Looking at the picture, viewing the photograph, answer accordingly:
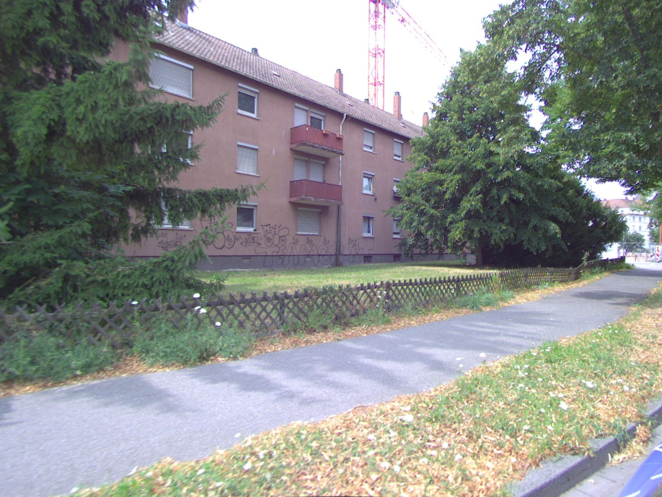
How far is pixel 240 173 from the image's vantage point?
19.8 metres

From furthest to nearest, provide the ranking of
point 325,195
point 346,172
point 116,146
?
point 346,172
point 325,195
point 116,146

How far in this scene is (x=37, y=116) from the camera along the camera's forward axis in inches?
211

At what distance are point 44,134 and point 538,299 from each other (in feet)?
35.3

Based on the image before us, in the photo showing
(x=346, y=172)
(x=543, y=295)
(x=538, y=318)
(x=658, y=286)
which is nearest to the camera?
(x=538, y=318)

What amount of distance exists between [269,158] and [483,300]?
14.6 meters

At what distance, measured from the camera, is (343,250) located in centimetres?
2537

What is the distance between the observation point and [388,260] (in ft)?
95.1

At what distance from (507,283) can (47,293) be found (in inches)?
405

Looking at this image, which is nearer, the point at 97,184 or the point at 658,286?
the point at 97,184

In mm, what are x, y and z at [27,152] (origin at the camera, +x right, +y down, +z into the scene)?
(-4220, -1291, 5782)

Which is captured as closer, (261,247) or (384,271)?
(384,271)

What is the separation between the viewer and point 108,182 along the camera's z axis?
25.4 ft

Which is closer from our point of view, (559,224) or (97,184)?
(97,184)

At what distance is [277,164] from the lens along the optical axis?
21.5 metres

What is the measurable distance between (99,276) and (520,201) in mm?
22874

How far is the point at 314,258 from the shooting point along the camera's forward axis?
2365 cm

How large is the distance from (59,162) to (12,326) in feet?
12.6

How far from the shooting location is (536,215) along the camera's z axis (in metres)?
20.7

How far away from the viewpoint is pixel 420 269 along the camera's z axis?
20285 mm

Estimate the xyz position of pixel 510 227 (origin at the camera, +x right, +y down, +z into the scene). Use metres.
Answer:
(9.29, -1.06, 21.04)

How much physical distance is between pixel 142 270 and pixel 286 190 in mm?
16274

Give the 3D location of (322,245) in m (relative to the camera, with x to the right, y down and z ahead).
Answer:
(-0.52, -0.17, 23.99)
